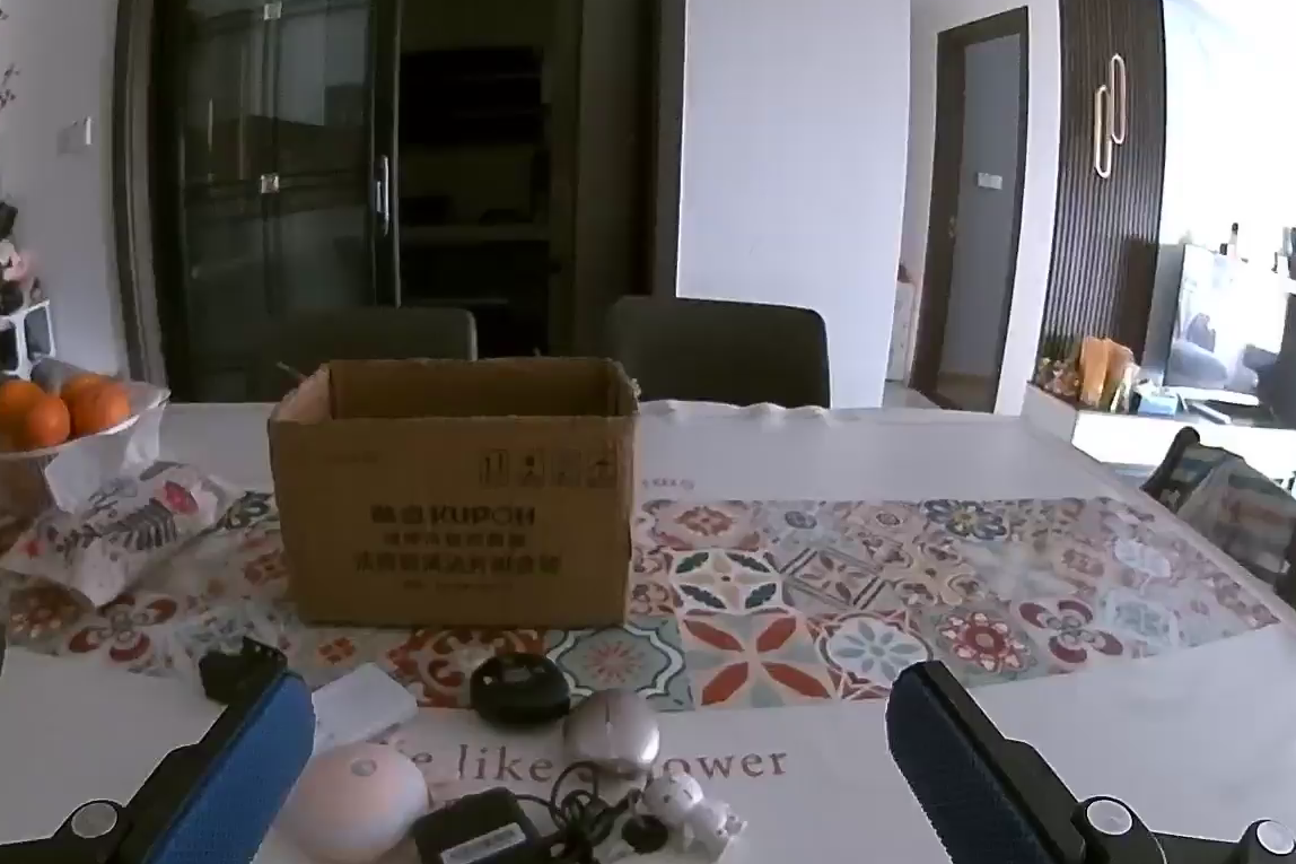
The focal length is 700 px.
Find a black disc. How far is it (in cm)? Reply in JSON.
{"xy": [520, 687], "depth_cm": 37.7}
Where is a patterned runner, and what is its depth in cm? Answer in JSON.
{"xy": [870, 596], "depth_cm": 50.8}
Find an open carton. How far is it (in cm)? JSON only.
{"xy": [458, 489], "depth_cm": 41.4}
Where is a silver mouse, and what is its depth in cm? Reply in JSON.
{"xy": [613, 732], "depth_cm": 34.2}
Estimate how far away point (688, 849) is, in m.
0.301
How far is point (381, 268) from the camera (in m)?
1.744
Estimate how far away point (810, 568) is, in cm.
55.1
